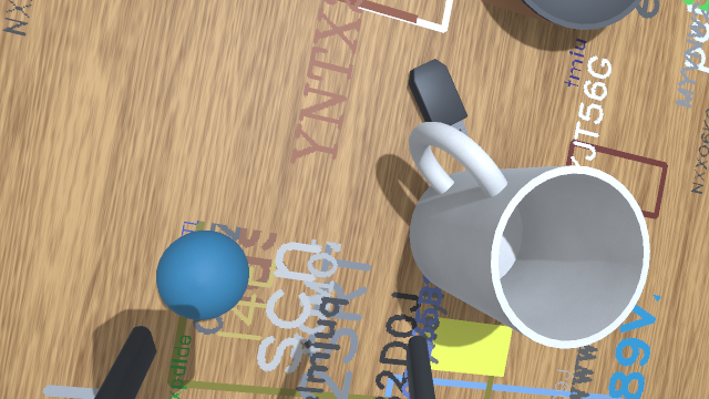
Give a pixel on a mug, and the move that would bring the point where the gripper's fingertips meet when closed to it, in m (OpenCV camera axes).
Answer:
(545, 246), offset (0.120, -0.014, 0.116)

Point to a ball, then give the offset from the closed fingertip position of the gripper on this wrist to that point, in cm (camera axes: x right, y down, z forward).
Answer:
(203, 275), offset (-4.2, -0.7, 6.4)

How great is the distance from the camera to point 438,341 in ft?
0.830

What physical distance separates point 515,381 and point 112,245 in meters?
0.231

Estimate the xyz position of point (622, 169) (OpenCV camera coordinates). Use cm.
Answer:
(16.3, -1.9, 27.6)

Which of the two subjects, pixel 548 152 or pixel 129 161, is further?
pixel 548 152

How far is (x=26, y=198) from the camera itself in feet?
0.670

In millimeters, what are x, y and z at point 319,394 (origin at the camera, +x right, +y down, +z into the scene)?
(-18, 103, 239)

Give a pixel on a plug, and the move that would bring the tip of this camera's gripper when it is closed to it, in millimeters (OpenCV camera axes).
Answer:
[438,94], offset (64, -94, 117)

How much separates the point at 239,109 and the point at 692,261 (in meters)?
0.295

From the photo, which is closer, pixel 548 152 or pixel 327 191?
pixel 327 191

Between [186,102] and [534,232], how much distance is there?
193 millimetres

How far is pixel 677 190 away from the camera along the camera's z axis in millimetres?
286

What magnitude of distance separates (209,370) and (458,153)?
161 millimetres

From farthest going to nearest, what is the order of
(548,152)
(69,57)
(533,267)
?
(548,152)
(533,267)
(69,57)

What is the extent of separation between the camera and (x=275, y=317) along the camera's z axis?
232 mm

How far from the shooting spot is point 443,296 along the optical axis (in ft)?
0.829

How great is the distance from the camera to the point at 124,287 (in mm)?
215

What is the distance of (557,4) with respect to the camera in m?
0.255

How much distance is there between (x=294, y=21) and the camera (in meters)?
0.228
